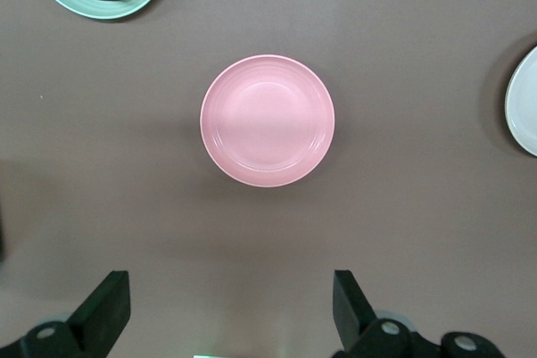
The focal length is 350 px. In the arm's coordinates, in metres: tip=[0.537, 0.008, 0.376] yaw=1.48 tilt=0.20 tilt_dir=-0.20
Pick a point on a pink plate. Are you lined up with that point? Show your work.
Pink plate: pixel (268, 114)
Spot straight below the gripper: (252, 116)
Offset right in the picture ≈ 0.024 m
Offset up in the picture ≈ 0.003 m
Picture right, in the arm's axes = (cos(yaw), sin(yaw)) = (cos(1.48), sin(1.48)) = (0.091, 0.996)
Picture up, in the arm's axes = (-sin(yaw), cos(yaw)) = (-0.996, 0.091)
Move = offset right * picture right + offset up * picture up = 0.024 * (0.091, 0.996) + 0.003 * (-0.996, 0.091) = (-0.001, 0.024) m
Goal = tip + move = (0.537, 0.008) + (-0.001, 0.024) = (0.536, 0.032) m
Distance to move = sqrt((-0.001)^2 + 0.024^2) = 0.024 m
Lined up (within 0.02 m)? 0.024 >= 0.02, so no
